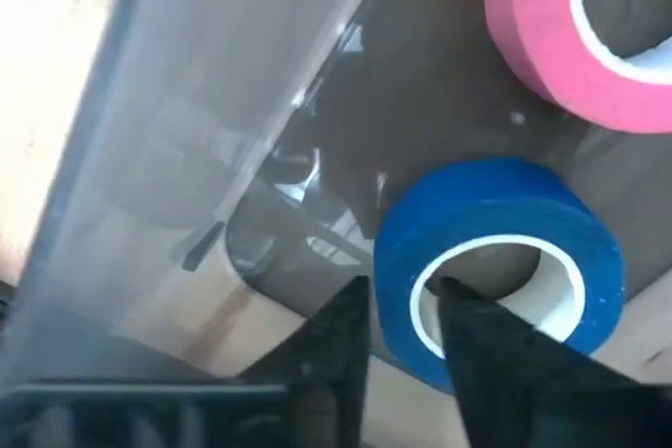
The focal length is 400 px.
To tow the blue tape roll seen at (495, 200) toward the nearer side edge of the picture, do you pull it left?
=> no
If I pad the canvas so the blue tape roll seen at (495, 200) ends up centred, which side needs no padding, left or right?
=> left
